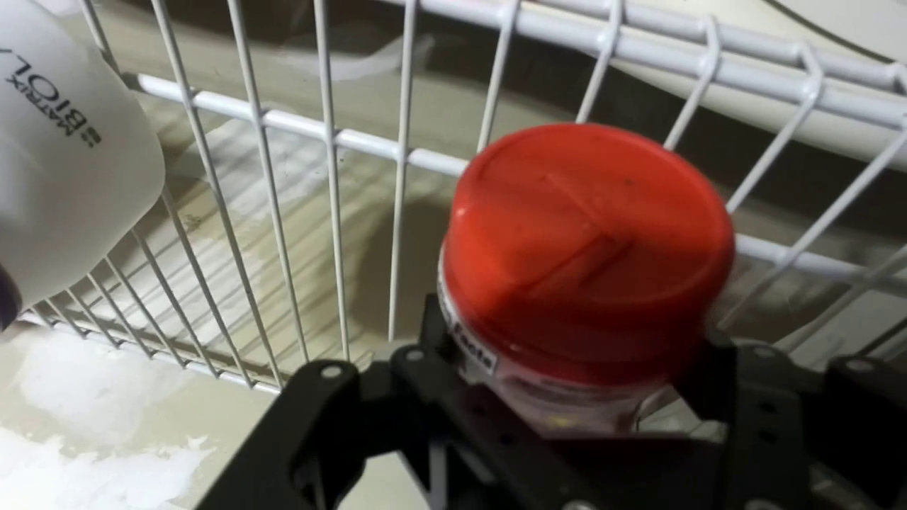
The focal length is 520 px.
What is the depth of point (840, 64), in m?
0.136
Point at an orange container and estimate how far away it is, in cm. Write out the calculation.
Location: (588, 234)
Edge pixels: (448, 224), (704, 333)
Size in pixels = √((704 − 448)² + (333 − 224)²) = 278 px
True size ≈ 6.1 cm
Depth = focal length × true size ÷ size in pixels = 520 × 6.1 ÷ 278 = 11.4 cm
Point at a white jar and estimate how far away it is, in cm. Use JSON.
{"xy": [71, 156], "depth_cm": 15.4}
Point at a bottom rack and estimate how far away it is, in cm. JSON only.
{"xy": [369, 144], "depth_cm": 17.0}
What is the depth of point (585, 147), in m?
0.131
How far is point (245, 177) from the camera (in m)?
0.534
